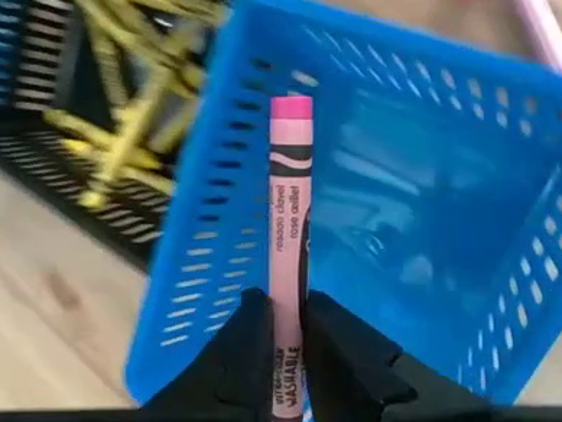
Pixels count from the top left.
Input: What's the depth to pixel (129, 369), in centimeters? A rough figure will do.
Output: Around 17 centimeters.
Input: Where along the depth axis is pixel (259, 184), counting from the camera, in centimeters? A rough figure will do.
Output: About 18 centimeters.
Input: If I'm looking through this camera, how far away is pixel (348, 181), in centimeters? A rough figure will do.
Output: 19 centimeters or so.
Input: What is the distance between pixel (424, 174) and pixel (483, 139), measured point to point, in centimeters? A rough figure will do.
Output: That's roughly 2 centimeters.
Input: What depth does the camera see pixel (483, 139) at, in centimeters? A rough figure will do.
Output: 16 centimeters.
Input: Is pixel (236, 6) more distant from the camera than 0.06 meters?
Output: Yep
